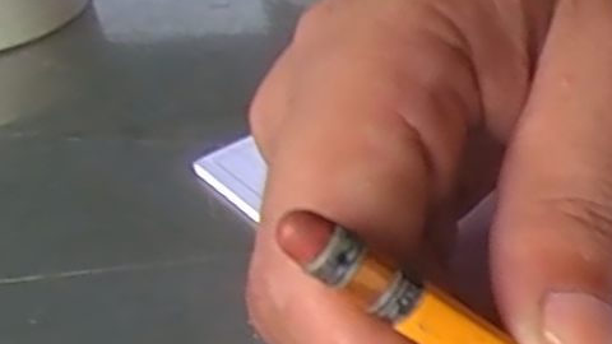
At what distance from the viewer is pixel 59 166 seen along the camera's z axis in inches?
9.74

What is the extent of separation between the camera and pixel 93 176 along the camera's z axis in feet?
0.795

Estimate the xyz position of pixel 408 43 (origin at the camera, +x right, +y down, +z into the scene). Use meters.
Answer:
(0.015, -0.019, 0.119)

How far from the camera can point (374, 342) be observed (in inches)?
4.06

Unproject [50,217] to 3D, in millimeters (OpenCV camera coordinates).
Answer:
(-65, 12, 231)

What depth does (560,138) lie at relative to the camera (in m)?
0.123

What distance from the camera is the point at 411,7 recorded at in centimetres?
12.2

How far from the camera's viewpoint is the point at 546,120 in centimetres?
12.6

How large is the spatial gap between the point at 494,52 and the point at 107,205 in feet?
0.445

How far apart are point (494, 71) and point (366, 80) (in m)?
0.024

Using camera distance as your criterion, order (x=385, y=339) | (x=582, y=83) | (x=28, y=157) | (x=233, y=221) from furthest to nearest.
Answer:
(x=28, y=157)
(x=233, y=221)
(x=582, y=83)
(x=385, y=339)

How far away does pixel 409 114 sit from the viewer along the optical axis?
116 millimetres

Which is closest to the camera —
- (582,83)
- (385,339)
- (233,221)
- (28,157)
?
(385,339)

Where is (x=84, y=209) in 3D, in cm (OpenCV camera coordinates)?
(-5.6, 1.0, 23.2)

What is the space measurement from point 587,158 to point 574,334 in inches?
1.13

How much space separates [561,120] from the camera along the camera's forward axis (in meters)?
0.125

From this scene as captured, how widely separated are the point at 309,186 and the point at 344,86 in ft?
0.054

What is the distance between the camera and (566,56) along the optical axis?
0.128 m

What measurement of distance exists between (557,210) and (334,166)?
35 mm

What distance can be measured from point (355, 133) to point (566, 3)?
0.046 meters

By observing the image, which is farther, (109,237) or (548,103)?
(109,237)

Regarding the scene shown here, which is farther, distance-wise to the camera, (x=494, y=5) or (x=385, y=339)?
(x=494, y=5)

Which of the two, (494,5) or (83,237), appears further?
(83,237)
